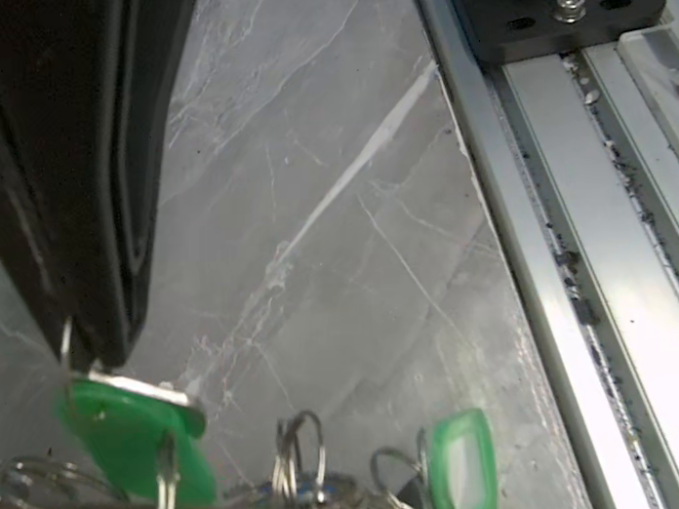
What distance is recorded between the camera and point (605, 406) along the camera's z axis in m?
0.23

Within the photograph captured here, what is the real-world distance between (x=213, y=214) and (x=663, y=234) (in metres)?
0.16

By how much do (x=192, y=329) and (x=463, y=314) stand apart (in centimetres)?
9.3

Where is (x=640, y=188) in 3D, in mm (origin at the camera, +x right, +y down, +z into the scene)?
(102, -23, 272)

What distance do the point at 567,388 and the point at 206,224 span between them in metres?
0.13

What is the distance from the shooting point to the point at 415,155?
27.3 centimetres

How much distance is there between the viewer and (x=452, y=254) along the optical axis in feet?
0.82

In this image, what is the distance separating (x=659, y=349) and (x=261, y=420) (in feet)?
0.40

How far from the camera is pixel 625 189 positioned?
265mm

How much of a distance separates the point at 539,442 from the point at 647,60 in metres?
0.15

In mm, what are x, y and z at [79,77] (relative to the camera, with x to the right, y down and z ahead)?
(-26, -17, 62)

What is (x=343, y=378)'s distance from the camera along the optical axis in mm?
229

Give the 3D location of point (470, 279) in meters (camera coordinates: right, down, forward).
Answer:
(0.041, 0.007, 0.246)

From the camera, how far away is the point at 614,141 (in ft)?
0.93

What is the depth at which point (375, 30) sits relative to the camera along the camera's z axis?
0.31 meters

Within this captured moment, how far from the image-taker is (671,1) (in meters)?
0.30

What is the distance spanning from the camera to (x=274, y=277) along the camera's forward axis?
0.25 meters
